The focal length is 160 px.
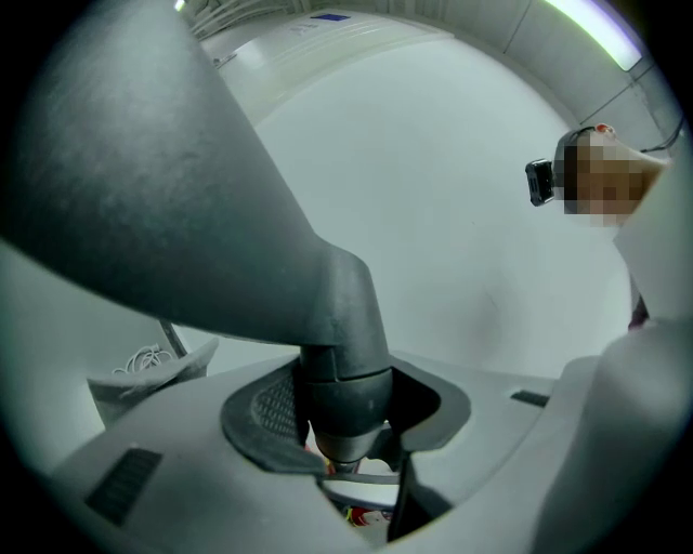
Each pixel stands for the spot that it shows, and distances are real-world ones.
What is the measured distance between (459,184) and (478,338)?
39.7 cm

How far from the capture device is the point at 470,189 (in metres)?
0.33

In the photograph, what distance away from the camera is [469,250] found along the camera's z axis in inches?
13.33

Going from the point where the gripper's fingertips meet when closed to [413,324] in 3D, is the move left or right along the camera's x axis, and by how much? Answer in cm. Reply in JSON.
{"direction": "right", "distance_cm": 14.9}

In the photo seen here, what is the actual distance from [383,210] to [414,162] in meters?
0.16

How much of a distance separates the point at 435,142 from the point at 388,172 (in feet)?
0.59

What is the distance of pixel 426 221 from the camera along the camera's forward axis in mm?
350

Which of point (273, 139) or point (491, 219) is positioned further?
point (273, 139)

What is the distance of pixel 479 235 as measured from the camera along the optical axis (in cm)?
33.4

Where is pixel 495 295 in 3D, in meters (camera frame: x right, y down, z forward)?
(0.379, 0.054, 0.330)

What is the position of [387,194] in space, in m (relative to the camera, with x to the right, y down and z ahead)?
(0.096, -0.193, 0.360)

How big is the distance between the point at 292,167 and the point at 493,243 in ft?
1.84

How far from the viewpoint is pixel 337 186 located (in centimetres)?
37.3

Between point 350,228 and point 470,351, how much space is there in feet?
1.44

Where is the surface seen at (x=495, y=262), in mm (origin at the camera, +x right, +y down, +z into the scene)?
(377, -32, 330)

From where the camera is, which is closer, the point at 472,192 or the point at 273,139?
the point at 472,192

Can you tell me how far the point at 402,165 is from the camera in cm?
35.4

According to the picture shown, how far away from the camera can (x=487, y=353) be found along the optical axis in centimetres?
33.4

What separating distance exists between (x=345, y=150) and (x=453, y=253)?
14.74 inches

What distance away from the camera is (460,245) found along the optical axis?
341 millimetres

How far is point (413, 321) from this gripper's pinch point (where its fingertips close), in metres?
0.30

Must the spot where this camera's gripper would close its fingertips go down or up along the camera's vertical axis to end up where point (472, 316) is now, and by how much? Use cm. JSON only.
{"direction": "down", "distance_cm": 5.0}

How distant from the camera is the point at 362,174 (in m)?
0.36

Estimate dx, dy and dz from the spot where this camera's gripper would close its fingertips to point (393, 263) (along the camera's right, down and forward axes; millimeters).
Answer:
(98, -80, 252)
